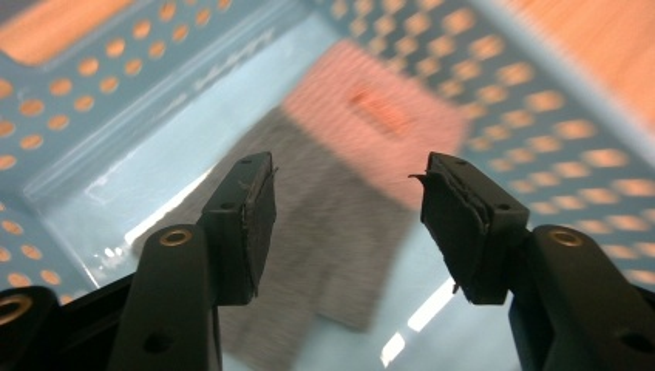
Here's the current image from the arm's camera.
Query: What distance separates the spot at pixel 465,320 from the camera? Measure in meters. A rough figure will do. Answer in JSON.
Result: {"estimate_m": 0.17}
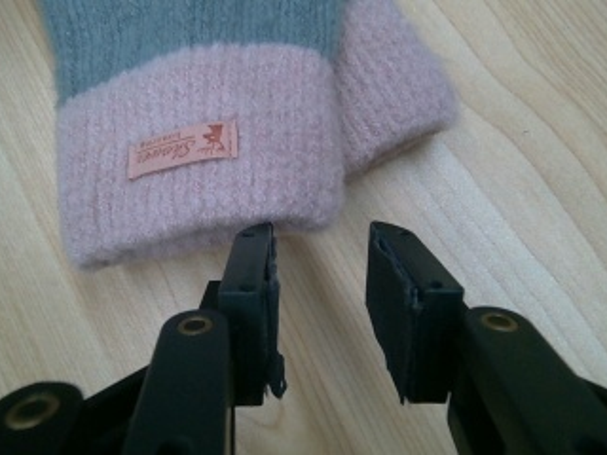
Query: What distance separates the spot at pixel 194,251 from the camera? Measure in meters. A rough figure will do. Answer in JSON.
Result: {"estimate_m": 0.13}
